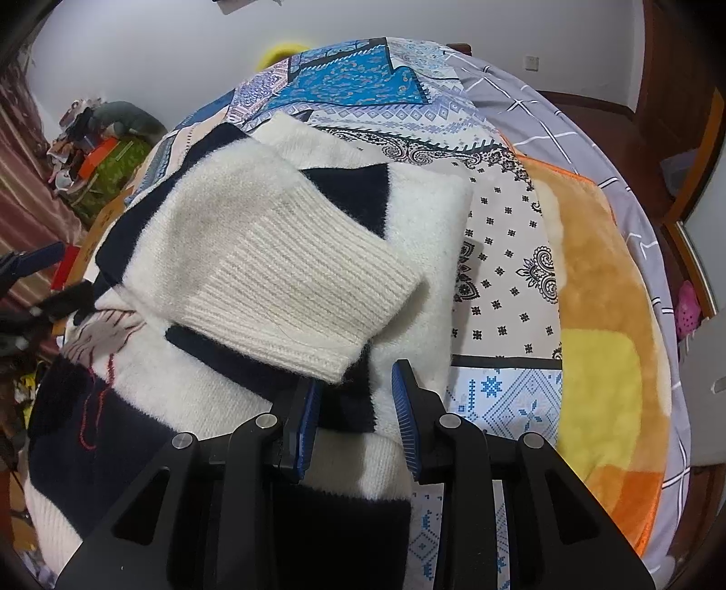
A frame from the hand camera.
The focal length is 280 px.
Input: Which of these two is further from the camera: the blue patchwork bedspread at x=354, y=77, the grey checked sheet at x=545, y=114?
Output: blue patchwork bedspread
Input: What's the depth to the spot at pixel x=195, y=422, in m? A rough figure will do. Just the number.
Output: 0.10
Input: How much distance separates the camera from the ribbed cuff at x=291, y=291, in m? A rough figure will do. Just the number.
Output: 0.10
Input: What is the Euclidean distance between the ribbed cuff at x=291, y=291 and the blue patchwork bedspread at x=354, y=77, in m? A rough figure will do. Just the number.
Output: 0.48
Input: Please tell me the depth of the spot at pixel x=420, y=243 as seen from the camera. Answer in m. A rough figure will do. Just the number.
Output: 0.13
